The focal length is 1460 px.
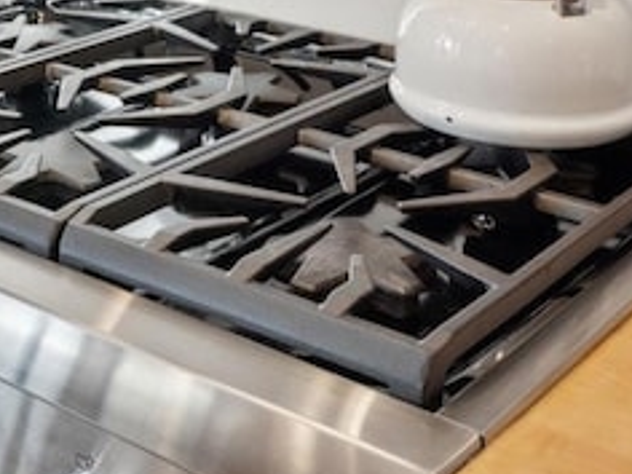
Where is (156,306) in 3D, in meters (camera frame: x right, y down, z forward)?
(-0.09, 0.04, 0.86)

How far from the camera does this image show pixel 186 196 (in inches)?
39.5

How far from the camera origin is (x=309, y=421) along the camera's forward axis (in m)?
0.75

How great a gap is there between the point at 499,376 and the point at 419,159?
12.6 inches

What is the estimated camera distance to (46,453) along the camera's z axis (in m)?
0.87

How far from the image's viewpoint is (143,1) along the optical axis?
5.21 ft

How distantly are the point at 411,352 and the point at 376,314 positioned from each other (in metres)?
0.08

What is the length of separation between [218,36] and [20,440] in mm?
659

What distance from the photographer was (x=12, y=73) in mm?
1258

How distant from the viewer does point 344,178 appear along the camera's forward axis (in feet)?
3.43

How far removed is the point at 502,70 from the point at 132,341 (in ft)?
1.26

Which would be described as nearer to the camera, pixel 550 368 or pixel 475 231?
pixel 550 368

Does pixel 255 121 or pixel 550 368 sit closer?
pixel 550 368

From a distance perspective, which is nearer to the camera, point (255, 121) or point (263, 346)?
point (263, 346)

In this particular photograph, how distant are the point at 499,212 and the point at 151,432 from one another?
32 cm

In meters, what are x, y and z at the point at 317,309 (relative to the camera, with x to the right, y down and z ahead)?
(0.00, 0.04, 0.83)

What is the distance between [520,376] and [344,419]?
0.11 m

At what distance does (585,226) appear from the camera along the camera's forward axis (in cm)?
97

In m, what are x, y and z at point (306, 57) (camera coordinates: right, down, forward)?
(-0.01, -0.17, 1.38)

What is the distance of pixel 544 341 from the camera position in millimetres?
845

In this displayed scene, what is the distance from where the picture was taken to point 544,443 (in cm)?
75
